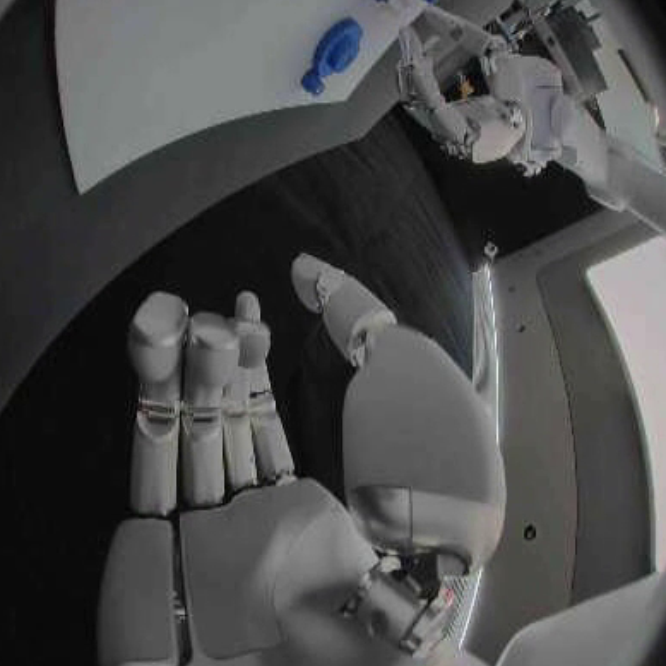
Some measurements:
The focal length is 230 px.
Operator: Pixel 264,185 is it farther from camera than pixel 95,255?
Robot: yes
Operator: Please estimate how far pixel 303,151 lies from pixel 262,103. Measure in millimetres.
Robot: They're about 269 mm apart.
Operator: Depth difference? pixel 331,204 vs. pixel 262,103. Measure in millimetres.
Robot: by 848 mm
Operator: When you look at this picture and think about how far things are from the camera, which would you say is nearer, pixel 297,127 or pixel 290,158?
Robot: Pixel 297,127, by the look of it.
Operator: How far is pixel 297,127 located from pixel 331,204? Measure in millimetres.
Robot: It comes to 766 mm.
